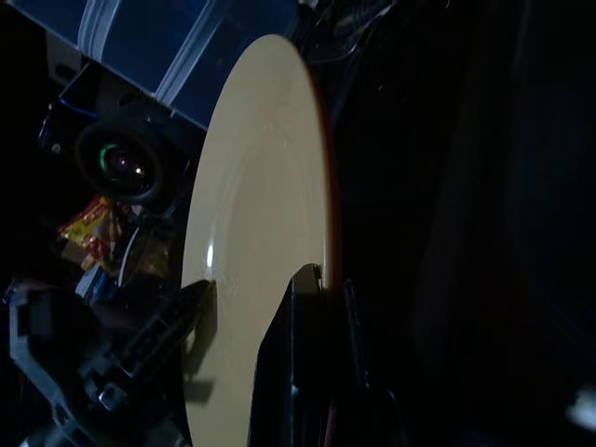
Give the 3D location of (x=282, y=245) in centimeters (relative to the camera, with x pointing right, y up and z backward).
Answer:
(-0.6, -1.2, -15.7)

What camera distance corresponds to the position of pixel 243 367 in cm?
17.4

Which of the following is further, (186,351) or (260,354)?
(186,351)

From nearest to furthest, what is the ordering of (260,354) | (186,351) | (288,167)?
(260,354), (288,167), (186,351)

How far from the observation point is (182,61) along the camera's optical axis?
1.732 feet

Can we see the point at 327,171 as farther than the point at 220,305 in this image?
No

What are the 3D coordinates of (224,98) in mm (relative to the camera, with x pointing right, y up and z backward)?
(-43, 70, -225)

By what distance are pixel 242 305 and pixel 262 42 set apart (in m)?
0.125

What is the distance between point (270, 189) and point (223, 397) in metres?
0.102

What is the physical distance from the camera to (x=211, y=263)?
0.235 m

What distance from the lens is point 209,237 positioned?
245mm

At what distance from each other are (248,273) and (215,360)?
5.1 cm

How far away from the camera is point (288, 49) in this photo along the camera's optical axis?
141 mm

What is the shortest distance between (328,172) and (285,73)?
0.222 feet

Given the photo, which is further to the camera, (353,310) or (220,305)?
(220,305)

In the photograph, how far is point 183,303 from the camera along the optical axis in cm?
23.0

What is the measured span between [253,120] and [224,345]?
117 millimetres

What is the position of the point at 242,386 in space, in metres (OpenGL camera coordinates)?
(-0.025, -0.077, -0.170)

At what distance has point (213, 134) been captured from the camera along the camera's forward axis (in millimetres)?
244

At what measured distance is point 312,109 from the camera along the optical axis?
0.113 metres

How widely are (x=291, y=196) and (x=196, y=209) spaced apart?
4.93 inches

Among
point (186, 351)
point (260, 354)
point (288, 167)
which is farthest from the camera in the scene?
point (186, 351)

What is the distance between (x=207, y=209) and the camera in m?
0.249
